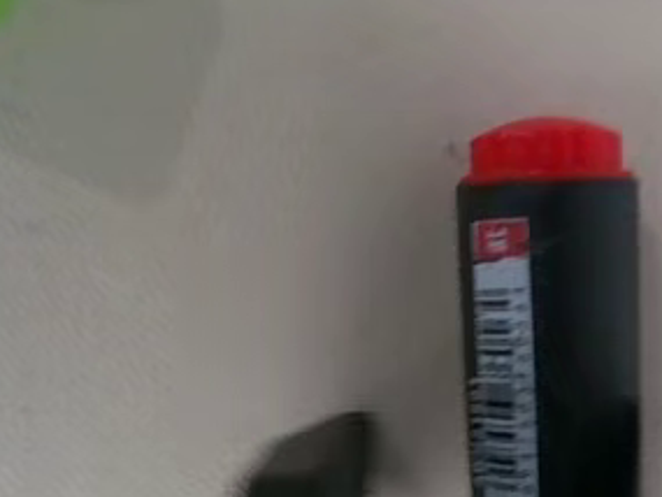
What is the depth value of point (423, 310)? In cm, please. A rough figure will do. Format: JSON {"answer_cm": 10}
how far away is point (509, 121) from the camera in this shot
In cm, please. A rough figure will do. Format: JSON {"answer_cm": 10}
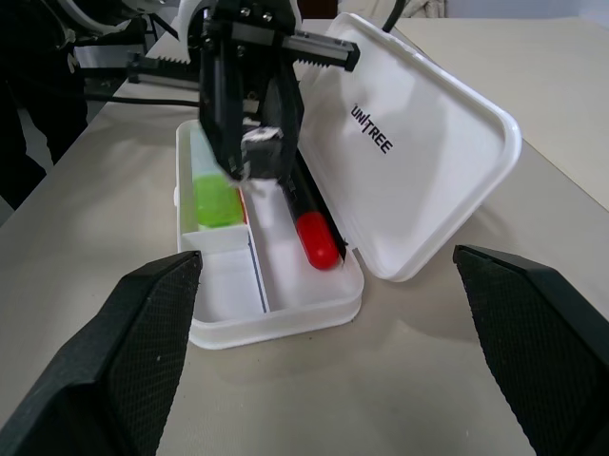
What is the depth value of point (70, 260)? In cm, please. A rough figure will do. Format: JSON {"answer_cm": 22}
how far away is point (226, 367) from the camera in this shot
In cm, please. A rough figure will do. Format: JSON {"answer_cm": 17}
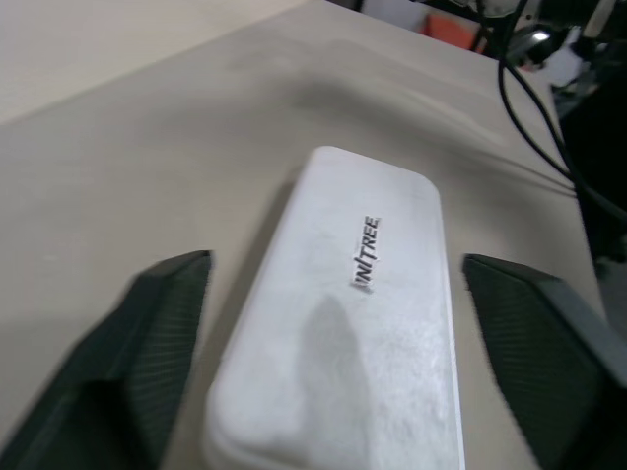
What is the depth value of the lid lettering at (365, 251)? In cm, please. A rough figure will do. Format: JSON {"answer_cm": 17}
how far away is point (451, 120) from the camera in this shot
In cm, please. A rough figure will do. Format: JSON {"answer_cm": 40}
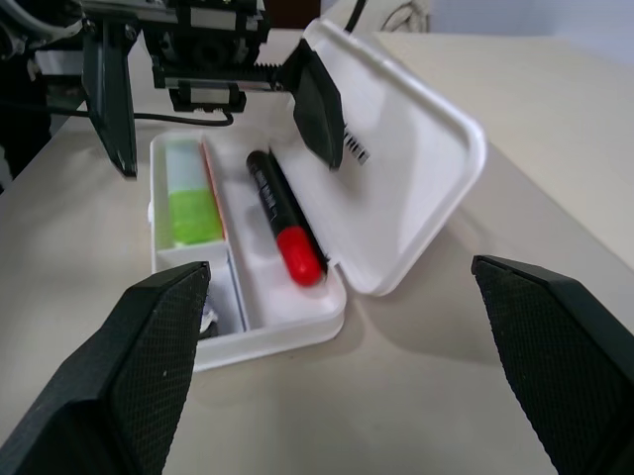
What is the depth value of the pencil case at (265, 282)? In cm, please. A rough figure will do. Format: JSON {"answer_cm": 22}
how far away is the red marker at (282, 213) from the camera in this shot
In cm, please. A rough figure will do. Format: JSON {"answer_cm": 24}
